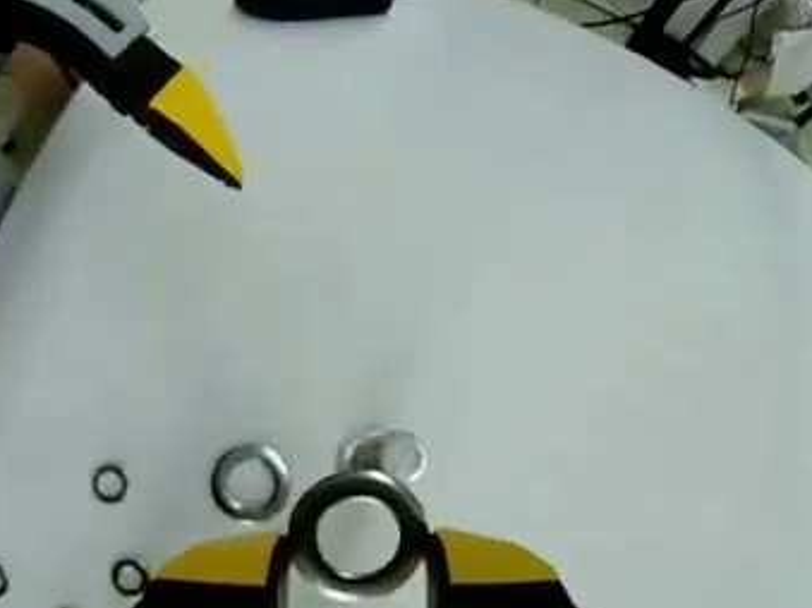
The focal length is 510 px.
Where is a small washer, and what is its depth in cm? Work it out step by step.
Location: (240, 456)
Edges: (211, 482), (291, 482)
Span in pixels = 291 - 211 = 80 px
Real span ≈ 3.6 cm
Distance from the camera = focal length · real span / span in pixels = 510 · 3.6 / 80 = 22.9 cm
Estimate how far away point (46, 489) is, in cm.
20.5
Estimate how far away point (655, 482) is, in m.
0.24
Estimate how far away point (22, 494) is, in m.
0.20
